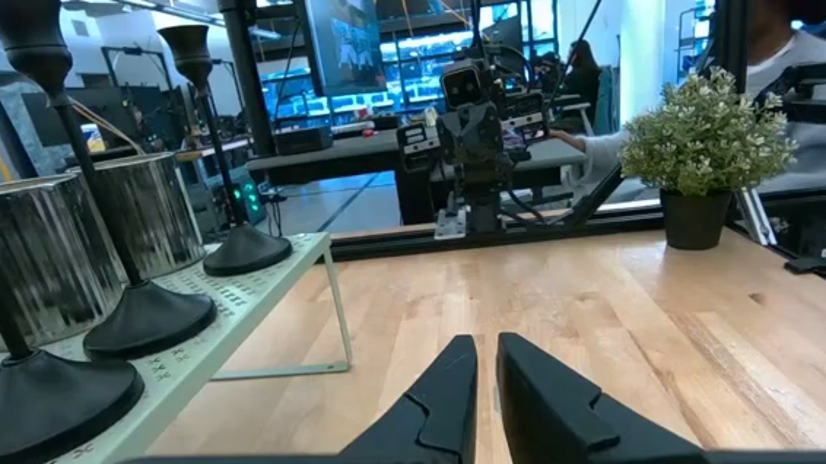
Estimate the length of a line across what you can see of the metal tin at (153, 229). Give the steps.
Real size ~ 9.2 cm
Edge pixels: (126, 157), (169, 272)
Apparent size = sqrt((169 - 126)**2 + (272 - 157)**2) = 123 px
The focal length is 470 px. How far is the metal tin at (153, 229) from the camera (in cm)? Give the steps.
Depth = focal length * real size / apparent size = 470 * 9.2 / 123 = 35.2 cm
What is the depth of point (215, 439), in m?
0.392
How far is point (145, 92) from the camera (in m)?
3.426
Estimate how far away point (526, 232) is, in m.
0.757
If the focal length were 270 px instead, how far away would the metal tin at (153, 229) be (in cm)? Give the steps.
Depth = focal length * real size / apparent size = 270 * 9.2 / 123 = 20.2 cm
